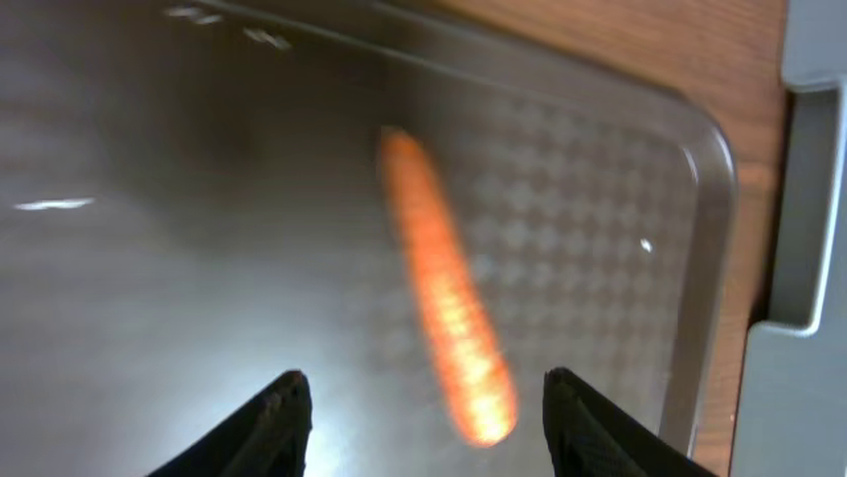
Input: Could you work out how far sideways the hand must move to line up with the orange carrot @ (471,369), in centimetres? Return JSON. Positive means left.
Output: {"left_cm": -1.9}
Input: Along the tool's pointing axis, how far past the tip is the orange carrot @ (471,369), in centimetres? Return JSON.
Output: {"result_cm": 6.0}
